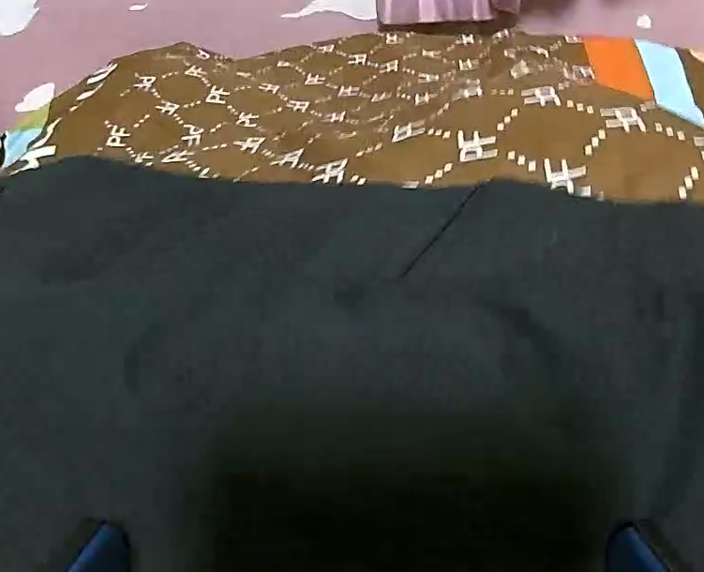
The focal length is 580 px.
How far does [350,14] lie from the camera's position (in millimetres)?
948

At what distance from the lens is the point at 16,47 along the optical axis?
1.03m

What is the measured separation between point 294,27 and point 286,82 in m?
0.28

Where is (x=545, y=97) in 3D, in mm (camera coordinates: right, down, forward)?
(144, -146, 407)

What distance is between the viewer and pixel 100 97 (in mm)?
731

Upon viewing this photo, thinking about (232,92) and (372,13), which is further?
(372,13)

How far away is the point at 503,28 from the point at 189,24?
22.40 inches

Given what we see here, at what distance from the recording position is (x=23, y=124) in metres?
0.83

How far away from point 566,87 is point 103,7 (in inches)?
37.45

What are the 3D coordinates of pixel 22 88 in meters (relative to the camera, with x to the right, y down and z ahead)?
(-0.730, -0.464, 1.091)

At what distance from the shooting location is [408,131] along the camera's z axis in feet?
1.45

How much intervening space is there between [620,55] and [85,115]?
2.347 feet

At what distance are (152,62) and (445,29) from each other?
46.9 centimetres

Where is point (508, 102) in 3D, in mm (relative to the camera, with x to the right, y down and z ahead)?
(119, -144, 420)

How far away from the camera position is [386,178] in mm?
398

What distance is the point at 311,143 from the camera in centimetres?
49.5

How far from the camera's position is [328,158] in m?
0.45

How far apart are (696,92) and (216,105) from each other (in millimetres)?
611

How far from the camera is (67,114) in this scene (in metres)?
0.75
